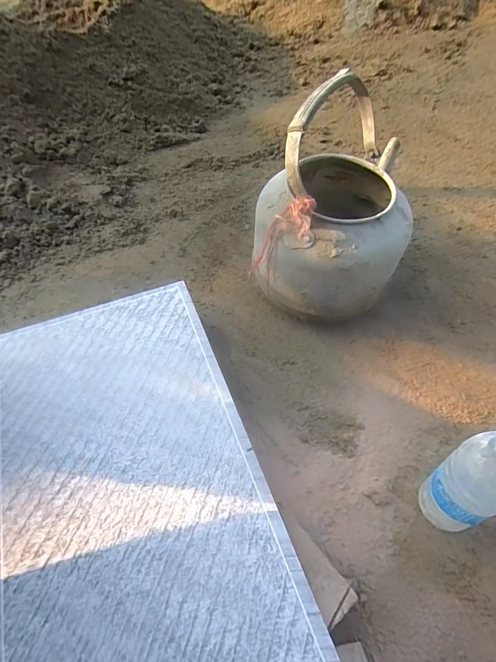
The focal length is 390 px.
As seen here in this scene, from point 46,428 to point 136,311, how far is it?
0.673 feet

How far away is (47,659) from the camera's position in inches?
13.93

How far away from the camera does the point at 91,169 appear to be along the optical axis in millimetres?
869

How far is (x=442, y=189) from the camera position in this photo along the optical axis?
0.823 metres

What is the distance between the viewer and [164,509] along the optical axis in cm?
42.7

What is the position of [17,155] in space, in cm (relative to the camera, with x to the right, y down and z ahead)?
(-49.3, -37.5, 82.5)

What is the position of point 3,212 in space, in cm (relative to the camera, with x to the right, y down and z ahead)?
(-48.5, -23.6, 76.5)

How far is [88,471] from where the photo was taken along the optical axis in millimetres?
453

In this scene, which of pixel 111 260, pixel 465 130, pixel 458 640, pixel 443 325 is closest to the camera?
pixel 458 640

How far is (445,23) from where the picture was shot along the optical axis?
48.91 inches

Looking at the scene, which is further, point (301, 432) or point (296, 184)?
point (301, 432)

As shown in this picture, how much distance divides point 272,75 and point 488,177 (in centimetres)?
66.5

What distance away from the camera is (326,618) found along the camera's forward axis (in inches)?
14.90

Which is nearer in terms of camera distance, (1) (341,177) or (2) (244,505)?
(2) (244,505)

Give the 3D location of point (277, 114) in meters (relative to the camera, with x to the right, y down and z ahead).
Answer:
(0.075, -0.556, 0.988)

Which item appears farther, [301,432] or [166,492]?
[301,432]

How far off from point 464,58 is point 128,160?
1035 millimetres

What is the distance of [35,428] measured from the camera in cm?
48.6

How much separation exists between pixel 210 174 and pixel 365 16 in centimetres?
89.6

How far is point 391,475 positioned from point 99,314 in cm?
47.7

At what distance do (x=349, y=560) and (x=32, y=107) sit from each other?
3.473ft

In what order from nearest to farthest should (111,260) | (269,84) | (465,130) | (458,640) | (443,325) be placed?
(458,640), (443,325), (111,260), (465,130), (269,84)

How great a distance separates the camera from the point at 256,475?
17.60 inches
